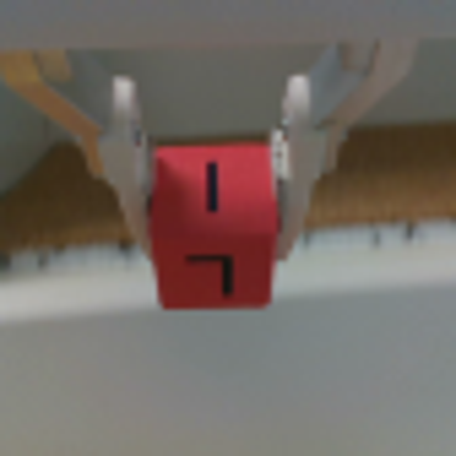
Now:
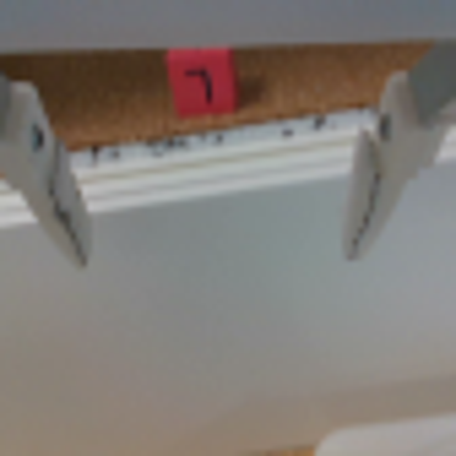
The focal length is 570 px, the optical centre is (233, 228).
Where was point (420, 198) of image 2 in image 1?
out of view
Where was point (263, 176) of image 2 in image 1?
[365, 274]
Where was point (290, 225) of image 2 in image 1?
[391, 331]
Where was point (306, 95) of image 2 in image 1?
[393, 207]
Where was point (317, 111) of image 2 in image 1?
[411, 219]
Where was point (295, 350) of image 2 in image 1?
out of view
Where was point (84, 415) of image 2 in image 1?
out of view
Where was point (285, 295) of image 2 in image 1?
[375, 419]
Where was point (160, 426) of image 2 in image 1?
out of view
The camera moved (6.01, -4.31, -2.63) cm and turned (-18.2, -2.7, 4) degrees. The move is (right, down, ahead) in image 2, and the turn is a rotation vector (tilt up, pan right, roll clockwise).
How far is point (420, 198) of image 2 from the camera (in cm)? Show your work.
Same point in image 1: out of view, so can't triangulate
Estimated depth: about 30.0 cm
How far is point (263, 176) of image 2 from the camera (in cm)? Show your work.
Same point in image 1: (365, 274)
Lens distortion: small
Without the rotation = (365, 274) rotated by (18.2, 2.7, -4) degrees = (394, 79)
Disparity in x = 394 - 263 = 131 px
Pixels from centre = 394 - 233 = 161 px
Depth = (focal length * move right - pixels from centre * move ahead) / disparity = (570 * 6.01 - 161 * (-2.63)) / 131 = (3425.7 - (-423.43)) / 131 = 3849.13 / 131 = 29.4 cm
